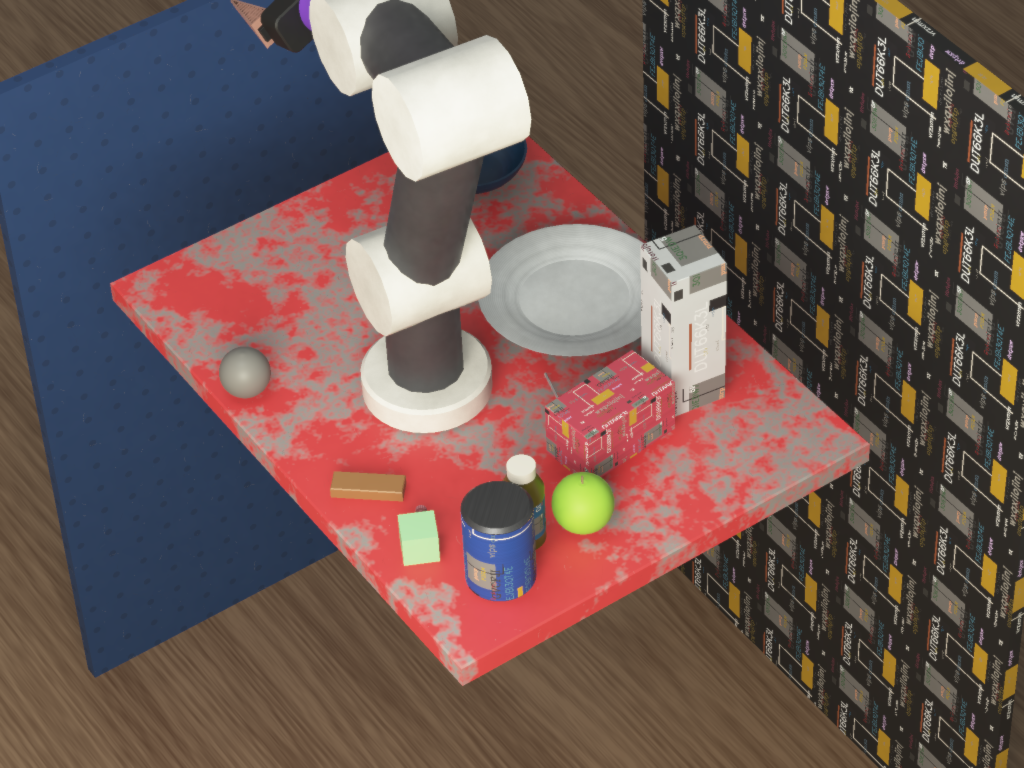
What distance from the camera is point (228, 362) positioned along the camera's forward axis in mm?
3513

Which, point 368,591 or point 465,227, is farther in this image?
point 368,591

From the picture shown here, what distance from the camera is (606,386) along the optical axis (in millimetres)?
3436

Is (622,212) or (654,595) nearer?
(654,595)

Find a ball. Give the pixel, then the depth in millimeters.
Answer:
[244, 372], 3505 millimeters

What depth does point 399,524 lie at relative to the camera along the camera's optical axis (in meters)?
3.352

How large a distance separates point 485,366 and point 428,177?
0.384 meters

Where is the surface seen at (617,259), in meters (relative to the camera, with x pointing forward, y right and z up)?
(3.671, 0.120, 0.141)

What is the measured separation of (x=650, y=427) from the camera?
345.3cm

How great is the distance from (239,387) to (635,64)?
203.1 cm

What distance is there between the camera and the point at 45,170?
3885 millimetres

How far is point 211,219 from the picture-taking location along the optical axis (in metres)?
4.101

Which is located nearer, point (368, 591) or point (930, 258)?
point (930, 258)

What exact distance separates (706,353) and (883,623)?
31.72 inches

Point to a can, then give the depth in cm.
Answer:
(498, 540), 325.1 cm

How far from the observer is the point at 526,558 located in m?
3.289

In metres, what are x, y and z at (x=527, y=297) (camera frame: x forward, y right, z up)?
(3.638, 0.017, 0.097)

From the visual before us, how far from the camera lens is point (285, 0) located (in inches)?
135.08

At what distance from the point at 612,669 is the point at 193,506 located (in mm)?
619
